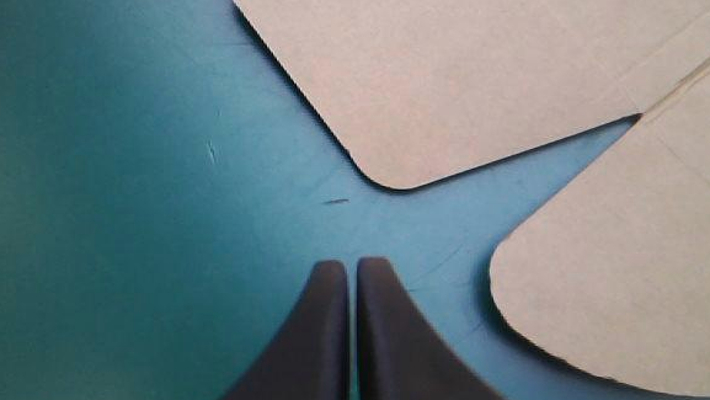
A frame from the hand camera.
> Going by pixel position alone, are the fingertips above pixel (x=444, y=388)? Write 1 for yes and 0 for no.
1
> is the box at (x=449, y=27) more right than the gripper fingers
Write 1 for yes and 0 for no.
1
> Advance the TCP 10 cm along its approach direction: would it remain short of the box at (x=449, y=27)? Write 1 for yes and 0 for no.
1
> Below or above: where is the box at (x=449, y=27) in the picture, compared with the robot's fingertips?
above
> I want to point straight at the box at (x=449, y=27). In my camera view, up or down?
up
